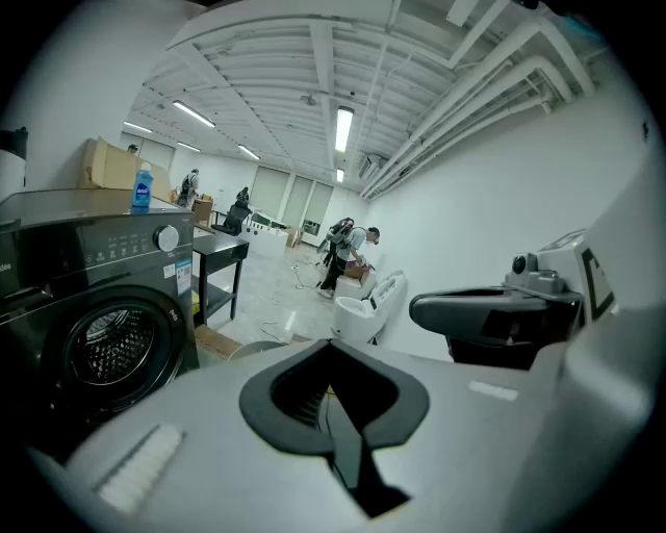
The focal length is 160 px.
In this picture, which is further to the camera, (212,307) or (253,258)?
(253,258)

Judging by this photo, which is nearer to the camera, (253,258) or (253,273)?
(253,273)

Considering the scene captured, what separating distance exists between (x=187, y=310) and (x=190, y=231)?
26.7 centimetres

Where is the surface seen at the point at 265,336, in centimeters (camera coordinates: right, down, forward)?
(-63.8, 72.2, 143.1)

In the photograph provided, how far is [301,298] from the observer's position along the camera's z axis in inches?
95.10

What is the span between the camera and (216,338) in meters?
0.84

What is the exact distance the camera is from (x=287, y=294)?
2.38 m

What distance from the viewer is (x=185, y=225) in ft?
1.06

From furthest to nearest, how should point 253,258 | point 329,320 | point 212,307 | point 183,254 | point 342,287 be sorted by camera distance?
point 253,258
point 342,287
point 329,320
point 212,307
point 183,254

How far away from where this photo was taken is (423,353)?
104.2 centimetres

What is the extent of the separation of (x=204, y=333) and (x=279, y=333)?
825 millimetres

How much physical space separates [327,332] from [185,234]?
1809 mm

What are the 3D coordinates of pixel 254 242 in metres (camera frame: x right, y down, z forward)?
(-1.738, -0.522, 3.416)

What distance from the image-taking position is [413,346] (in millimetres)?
1179

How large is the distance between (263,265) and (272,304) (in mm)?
1287

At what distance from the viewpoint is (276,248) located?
139.15 inches

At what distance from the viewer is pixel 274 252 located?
139.81 inches

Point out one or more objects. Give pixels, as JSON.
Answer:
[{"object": "blue bottle", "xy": [143, 192]}]
